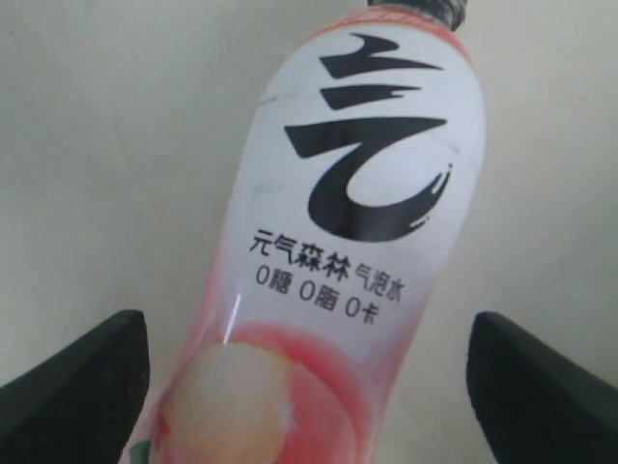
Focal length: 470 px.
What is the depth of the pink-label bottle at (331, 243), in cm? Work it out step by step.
True size: about 5.6 cm
Opposite edges: (229, 206), (435, 281)
Apparent size = sqrt((435 - 229)^2 + (281 - 206)^2) = 219 px
Distance = focal length * true size / apparent size = 470 * 5.6 / 219 = 12.0 cm
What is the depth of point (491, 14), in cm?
19.0
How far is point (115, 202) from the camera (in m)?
0.184
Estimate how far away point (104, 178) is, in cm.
18.6
